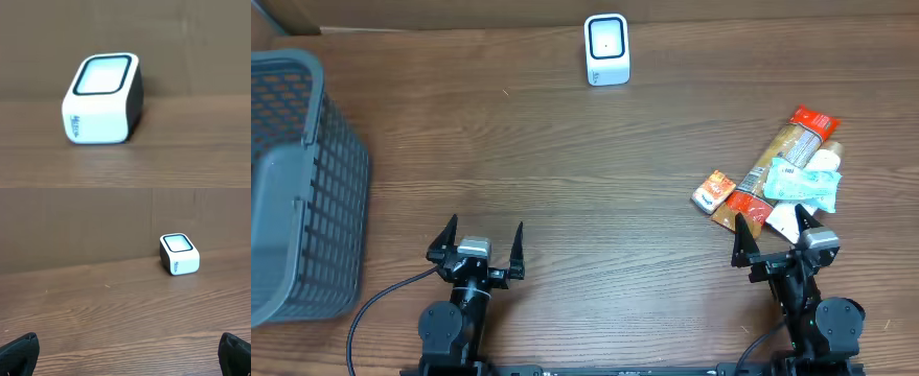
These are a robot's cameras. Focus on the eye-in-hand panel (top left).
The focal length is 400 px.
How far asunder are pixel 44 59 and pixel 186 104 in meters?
0.275

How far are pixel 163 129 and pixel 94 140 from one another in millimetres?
94

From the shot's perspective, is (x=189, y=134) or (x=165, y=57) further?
(x=165, y=57)

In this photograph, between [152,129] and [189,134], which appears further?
[152,129]

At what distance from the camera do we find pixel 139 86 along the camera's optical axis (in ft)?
1.969

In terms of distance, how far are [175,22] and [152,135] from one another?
0.616 feet

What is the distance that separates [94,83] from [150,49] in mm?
134

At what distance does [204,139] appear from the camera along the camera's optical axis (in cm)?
51.0

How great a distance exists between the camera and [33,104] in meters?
0.750

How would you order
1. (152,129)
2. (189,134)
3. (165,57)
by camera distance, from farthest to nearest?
(165,57) → (152,129) → (189,134)

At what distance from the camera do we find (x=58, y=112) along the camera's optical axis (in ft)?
2.267

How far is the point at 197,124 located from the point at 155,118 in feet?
0.239

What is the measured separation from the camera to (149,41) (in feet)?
2.142

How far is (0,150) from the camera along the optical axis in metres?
0.600

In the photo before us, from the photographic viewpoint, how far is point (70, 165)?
1.712ft

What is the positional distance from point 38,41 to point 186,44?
0.265 meters

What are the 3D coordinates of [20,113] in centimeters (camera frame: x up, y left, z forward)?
(-3.4, 17.0, 71.7)

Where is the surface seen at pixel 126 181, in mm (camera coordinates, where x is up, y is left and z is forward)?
(-100, -2, 462)

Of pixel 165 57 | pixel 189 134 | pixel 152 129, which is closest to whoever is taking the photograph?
pixel 189 134

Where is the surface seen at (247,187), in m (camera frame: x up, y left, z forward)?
(-0.098, -0.127, 0.399)

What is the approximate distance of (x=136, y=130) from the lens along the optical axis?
57.3 centimetres

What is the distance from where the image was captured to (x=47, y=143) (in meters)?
0.591
